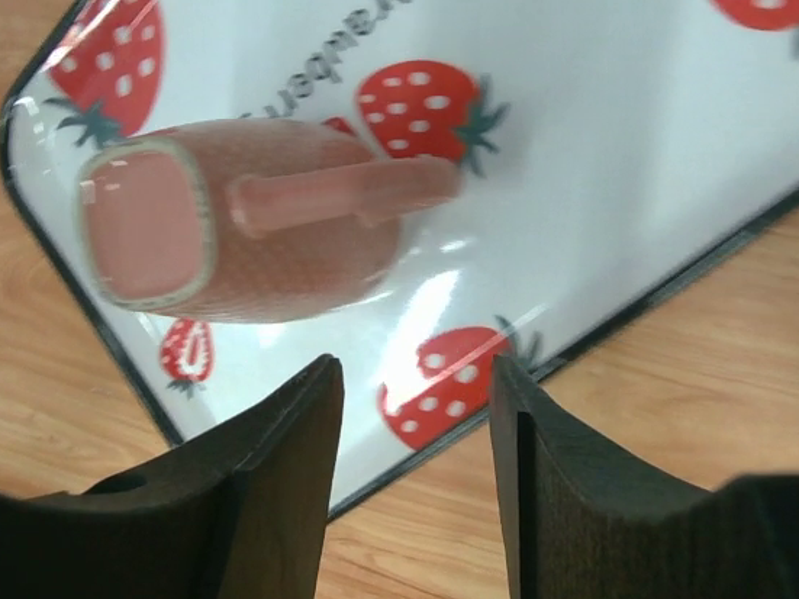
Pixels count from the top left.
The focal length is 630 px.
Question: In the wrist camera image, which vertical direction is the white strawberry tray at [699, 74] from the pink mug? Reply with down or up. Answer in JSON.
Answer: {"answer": "up"}

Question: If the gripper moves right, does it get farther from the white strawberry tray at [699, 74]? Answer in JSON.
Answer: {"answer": false}

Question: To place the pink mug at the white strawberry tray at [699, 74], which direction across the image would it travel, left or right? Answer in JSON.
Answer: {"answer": "right"}

